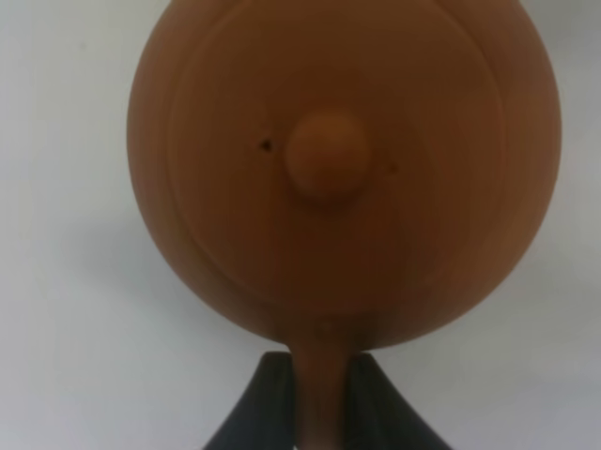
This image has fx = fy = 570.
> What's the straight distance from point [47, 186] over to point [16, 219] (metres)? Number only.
0.016
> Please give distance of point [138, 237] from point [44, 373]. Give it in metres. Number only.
0.058
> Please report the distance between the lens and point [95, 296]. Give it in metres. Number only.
0.187
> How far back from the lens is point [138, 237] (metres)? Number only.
0.183
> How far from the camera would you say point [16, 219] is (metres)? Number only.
0.185
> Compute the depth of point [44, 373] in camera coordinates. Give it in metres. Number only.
0.194
